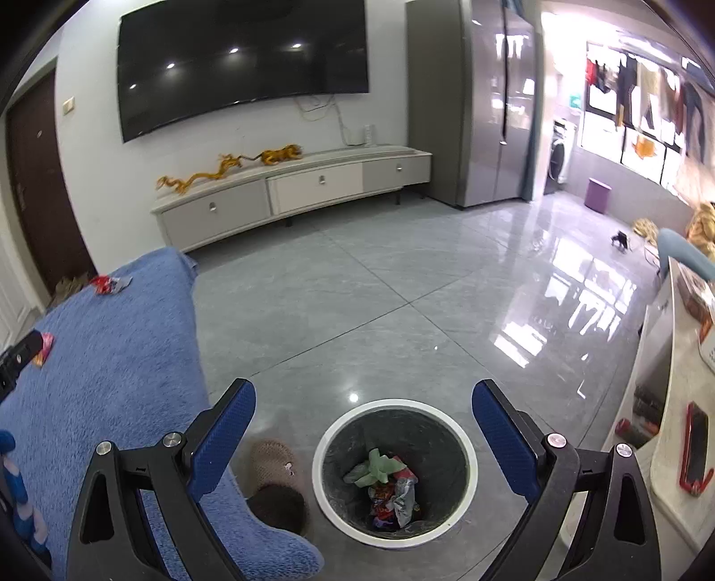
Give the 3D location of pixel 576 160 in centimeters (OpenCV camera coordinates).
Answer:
(272.8, -185.2, 237.6)

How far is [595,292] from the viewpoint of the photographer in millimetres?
1079

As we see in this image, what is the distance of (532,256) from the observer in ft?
4.380

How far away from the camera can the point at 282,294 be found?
3.617ft

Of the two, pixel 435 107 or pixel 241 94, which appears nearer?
pixel 241 94

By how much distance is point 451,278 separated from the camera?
116.9cm

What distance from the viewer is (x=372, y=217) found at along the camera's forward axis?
169.6 centimetres

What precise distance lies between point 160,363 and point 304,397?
529 mm

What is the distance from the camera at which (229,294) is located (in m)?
1.118

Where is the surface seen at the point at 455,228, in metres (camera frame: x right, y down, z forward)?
(0.563, -0.465, 1.583)

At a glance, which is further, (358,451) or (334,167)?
(334,167)

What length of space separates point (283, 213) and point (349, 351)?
3.205 ft

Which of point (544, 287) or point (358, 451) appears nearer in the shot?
point (358, 451)

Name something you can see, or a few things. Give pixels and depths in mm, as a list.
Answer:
- bin (394,472): 466 mm
- floor (358,304): 1040 mm
- slipper (275,465): 509 mm

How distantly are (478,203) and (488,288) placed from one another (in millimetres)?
1033

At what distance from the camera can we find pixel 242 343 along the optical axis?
898 millimetres

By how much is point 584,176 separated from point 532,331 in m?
3.154

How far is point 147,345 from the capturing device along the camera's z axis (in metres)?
0.267
